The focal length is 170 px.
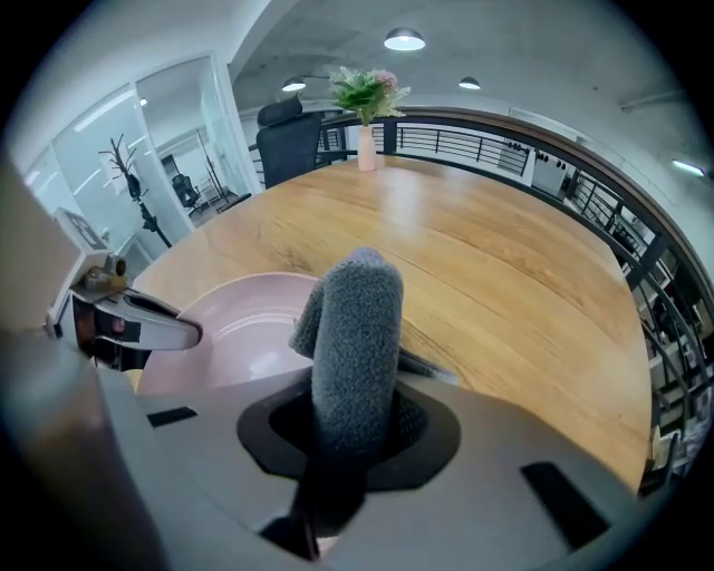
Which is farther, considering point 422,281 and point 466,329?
point 422,281

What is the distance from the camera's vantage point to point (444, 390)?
6.3 centimetres

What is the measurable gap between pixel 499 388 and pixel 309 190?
1.620 ft

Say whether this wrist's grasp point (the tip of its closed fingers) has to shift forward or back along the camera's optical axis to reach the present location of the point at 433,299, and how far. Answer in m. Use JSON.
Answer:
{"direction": "forward", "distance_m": 0.050}

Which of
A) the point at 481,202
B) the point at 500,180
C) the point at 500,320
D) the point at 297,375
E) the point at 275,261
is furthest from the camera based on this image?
the point at 500,180

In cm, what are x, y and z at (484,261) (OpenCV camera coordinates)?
(16.3, -2.8, 18.3)

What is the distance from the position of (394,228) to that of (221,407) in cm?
25.7

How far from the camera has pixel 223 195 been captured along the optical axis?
10.139ft

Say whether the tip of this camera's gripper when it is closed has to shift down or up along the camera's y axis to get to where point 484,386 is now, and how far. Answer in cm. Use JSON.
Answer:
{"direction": "down", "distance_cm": 2.8}

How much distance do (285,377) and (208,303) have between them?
5.19 inches

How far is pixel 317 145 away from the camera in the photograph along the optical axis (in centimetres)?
82.8

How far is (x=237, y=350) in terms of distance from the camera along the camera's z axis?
0.132m

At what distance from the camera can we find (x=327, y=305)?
7.7cm

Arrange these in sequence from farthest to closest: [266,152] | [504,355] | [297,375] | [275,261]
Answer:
[266,152]
[275,261]
[504,355]
[297,375]

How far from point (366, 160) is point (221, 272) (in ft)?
1.596

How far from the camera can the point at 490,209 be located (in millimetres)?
275

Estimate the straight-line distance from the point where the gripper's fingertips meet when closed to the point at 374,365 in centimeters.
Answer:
4.9

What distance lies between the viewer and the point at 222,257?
24.1cm

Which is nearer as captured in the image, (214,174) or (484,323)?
(484,323)

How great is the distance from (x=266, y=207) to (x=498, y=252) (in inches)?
18.10

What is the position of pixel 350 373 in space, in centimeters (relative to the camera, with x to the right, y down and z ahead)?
(-0.2, 3.6, 6.2)

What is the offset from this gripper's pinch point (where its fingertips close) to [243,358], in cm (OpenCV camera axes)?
(-9.4, 1.5, 2.2)

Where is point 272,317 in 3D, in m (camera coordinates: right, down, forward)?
(-0.077, 0.031, 0.145)

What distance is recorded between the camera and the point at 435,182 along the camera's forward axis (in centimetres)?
37.3

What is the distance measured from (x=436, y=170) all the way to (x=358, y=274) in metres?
0.587

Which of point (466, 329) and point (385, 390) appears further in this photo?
point (466, 329)

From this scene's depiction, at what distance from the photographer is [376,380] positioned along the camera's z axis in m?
0.062
